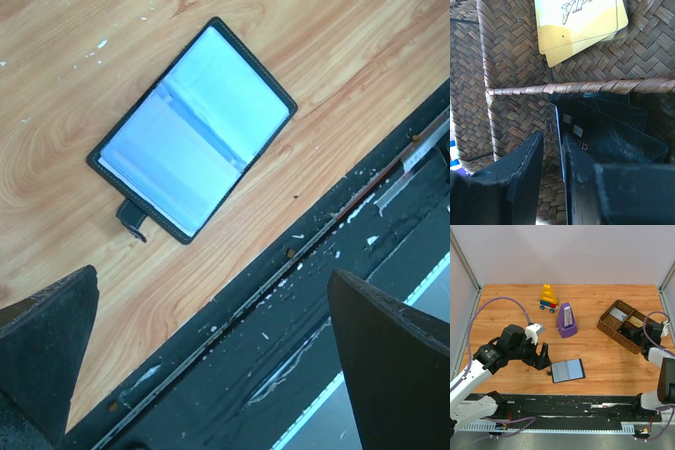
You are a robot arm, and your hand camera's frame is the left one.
Counting only the direction the gripper points, the card holder @ (194, 132) is ahead of the jaw tips by 7.0 in.
Horizontally, the card holder @ (194, 132) is offset from the gripper to the left.
